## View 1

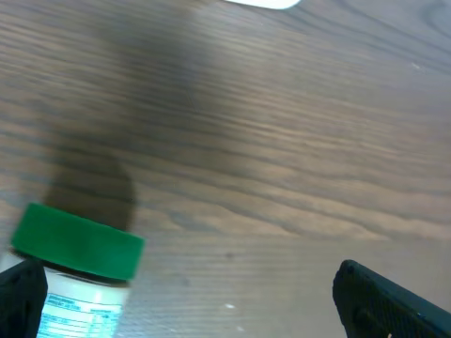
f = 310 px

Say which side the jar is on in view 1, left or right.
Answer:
Left.
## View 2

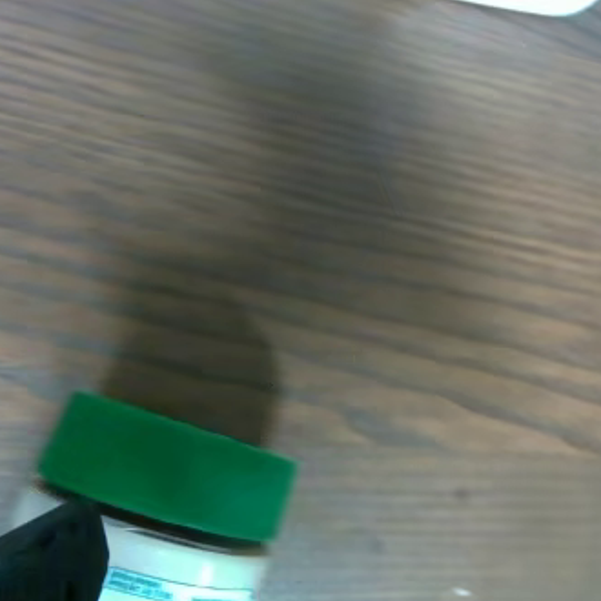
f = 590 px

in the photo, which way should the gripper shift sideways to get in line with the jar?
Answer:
Left.
